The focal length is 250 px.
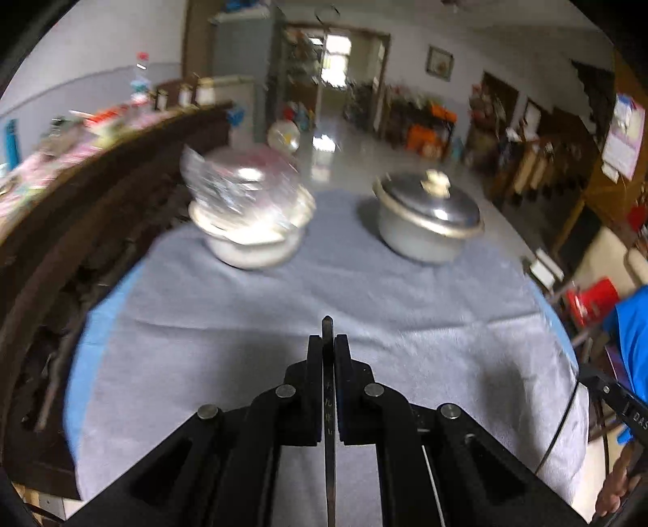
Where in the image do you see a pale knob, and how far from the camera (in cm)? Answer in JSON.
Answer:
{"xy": [437, 184], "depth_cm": 38.2}

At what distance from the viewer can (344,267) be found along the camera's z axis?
39.6cm

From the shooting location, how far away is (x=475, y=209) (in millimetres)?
391

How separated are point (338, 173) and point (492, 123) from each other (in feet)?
12.933

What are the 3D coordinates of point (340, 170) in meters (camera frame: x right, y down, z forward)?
(0.178, -1.101, 2.368)

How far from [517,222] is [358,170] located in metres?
1.904

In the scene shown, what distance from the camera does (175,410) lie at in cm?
20.5

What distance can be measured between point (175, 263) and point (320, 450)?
1.126ft

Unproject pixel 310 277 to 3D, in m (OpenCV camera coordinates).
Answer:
(-0.020, 0.000, 0.370)

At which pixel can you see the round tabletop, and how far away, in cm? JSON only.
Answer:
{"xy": [405, 308], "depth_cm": 34.7}

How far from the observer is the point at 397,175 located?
0.426 meters

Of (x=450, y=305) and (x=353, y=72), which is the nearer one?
(x=450, y=305)

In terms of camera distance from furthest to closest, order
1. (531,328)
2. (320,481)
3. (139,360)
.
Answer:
(531,328) → (139,360) → (320,481)

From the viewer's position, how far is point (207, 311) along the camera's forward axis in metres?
0.303

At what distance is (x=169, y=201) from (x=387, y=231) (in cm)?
45.0

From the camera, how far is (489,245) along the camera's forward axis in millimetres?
518

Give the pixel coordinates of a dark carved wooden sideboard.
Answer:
(101, 194)

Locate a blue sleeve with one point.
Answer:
(632, 337)

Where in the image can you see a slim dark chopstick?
[328, 389]

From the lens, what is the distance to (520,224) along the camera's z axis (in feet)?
6.749

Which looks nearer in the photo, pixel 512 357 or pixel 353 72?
pixel 512 357

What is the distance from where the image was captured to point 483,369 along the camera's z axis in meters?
0.282
